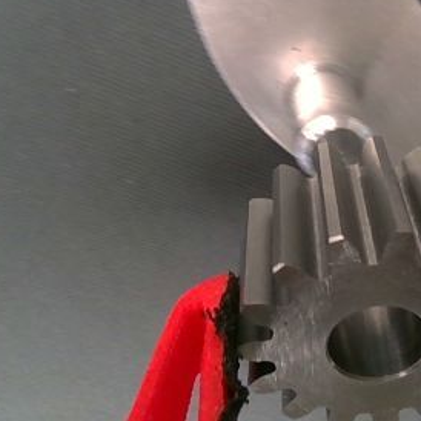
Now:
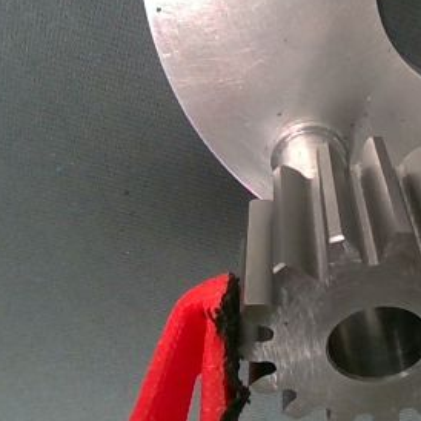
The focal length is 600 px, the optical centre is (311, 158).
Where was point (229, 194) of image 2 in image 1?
[239, 128]
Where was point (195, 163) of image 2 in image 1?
[207, 95]
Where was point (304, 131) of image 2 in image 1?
[320, 68]
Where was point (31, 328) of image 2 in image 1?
[26, 252]
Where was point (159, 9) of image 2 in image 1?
out of view
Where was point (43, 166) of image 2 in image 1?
[55, 86]
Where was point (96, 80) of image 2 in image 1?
[116, 1]
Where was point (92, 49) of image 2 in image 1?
out of view
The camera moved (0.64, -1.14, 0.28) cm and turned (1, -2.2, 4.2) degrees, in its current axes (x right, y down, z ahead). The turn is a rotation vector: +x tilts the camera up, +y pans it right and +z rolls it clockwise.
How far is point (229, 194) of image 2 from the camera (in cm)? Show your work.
In image 1: (239, 128)
Lens distortion: small
With the camera's turn undone = (239, 128) rotated by (-1, 2.2, -4.2) degrees = (261, 143)
Parallax in y = 143 − 194 = -51 px
Pixels from centre = 143 − 158 = -15 px
Depth = (focal length × move down − pixels from centre × move ahead) ÷ parallax = (600 × (-1.14) − (-15) × 0.28) ÷ (-51) = (-684 − (-4.2)) ÷ (-51) = -679.8 ÷ (-51) = 13.3 cm
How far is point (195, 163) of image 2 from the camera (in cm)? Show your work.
In image 1: (207, 95)
Lens distortion: small
With the camera's turn undone = (207, 95) rotated by (-1, 2.2, -4.2) degrees = (227, 113)
Parallax in y = 113 − 163 = -50 px
Pixels from centre = 113 − 158 = -45 px
Depth = (focal length × move down − pixels from centre × move ahead) ÷ parallax = (600 × (-1.14) − (-45) × 0.28) ÷ (-50) = (-684 − (-12.6)) ÷ (-50) = -671.4 ÷ (-50) = 13.4 cm
